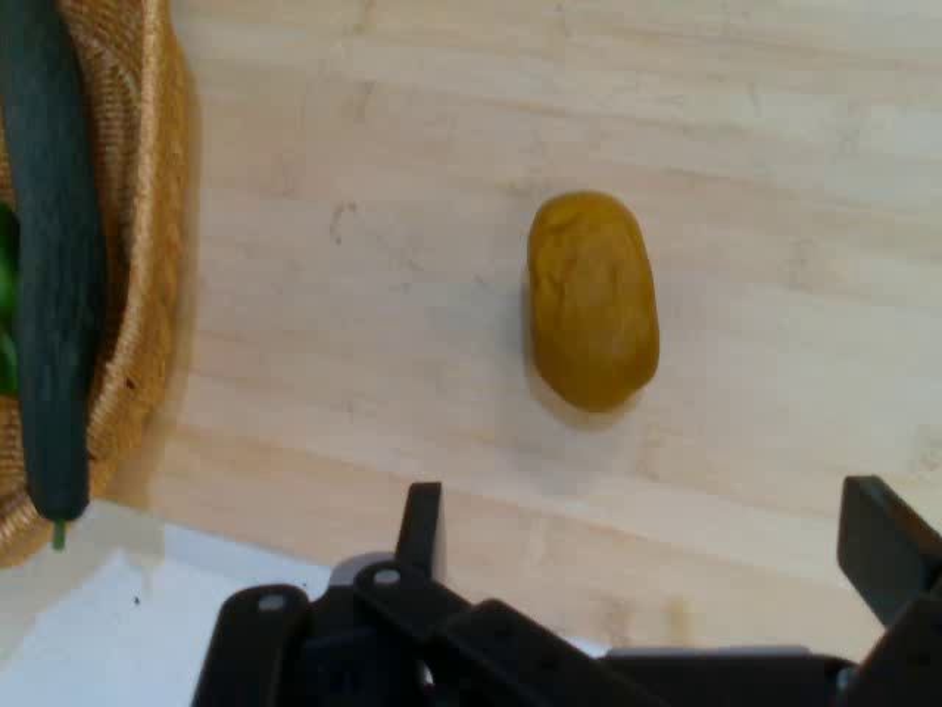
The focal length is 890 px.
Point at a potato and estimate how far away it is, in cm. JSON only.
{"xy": [592, 301], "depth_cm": 35.1}
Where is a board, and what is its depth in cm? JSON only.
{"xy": [368, 192], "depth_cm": 45.8}
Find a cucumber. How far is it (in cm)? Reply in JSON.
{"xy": [58, 265], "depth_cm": 38.8}
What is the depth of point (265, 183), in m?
0.471
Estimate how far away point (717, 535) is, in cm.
37.9
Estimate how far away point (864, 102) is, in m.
0.416
